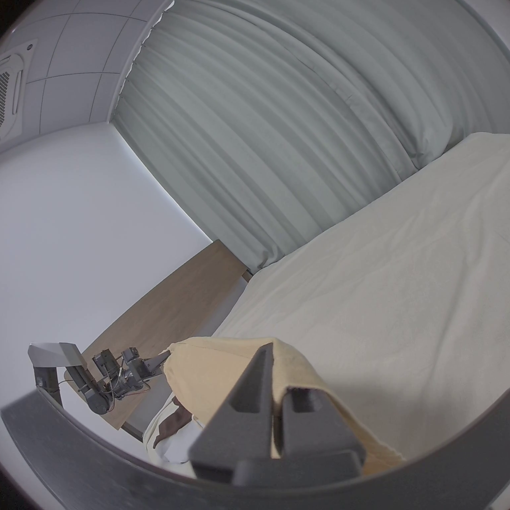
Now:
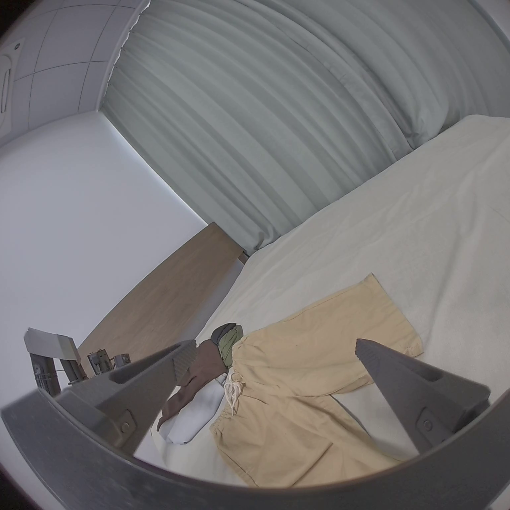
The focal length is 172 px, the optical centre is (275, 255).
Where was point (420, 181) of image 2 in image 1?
[426, 204]
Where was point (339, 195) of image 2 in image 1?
[344, 216]
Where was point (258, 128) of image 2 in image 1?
[265, 148]
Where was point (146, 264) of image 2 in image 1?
[149, 279]
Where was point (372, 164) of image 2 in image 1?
[377, 185]
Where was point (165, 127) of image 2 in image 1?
[173, 143]
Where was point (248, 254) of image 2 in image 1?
[252, 272]
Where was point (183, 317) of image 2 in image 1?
[184, 334]
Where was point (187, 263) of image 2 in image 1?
[191, 280]
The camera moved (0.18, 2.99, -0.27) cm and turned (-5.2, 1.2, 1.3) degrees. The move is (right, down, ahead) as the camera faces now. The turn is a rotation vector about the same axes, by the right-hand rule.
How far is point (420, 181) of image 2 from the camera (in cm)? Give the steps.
Match in image 1: (426, 204)
Lens distortion: too large to triangulate
Estimated depth ~ 48.7 cm
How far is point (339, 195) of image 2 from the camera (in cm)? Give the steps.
Match in image 1: (344, 216)
Lens distortion: too large to triangulate
Estimated depth ~ 107.7 cm
